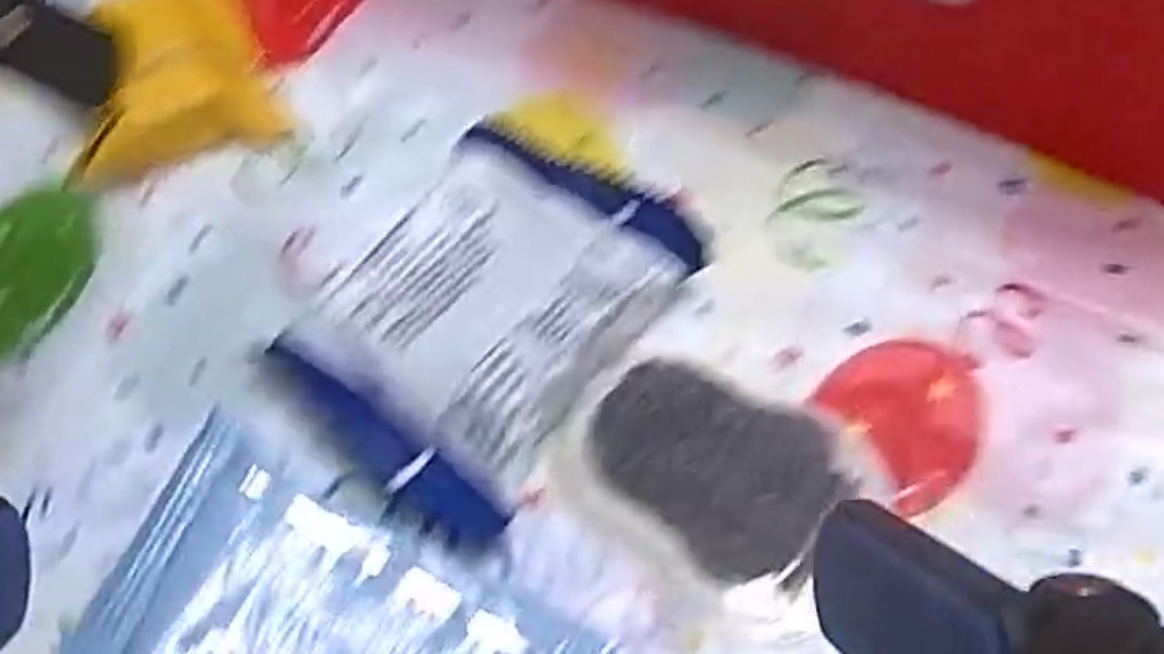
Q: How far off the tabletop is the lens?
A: The camera is at 219 mm.
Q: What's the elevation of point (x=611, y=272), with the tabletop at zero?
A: It's 16 mm up.
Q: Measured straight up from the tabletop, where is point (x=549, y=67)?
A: It's 0 mm up.
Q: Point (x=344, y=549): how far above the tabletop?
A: It's 17 mm up.
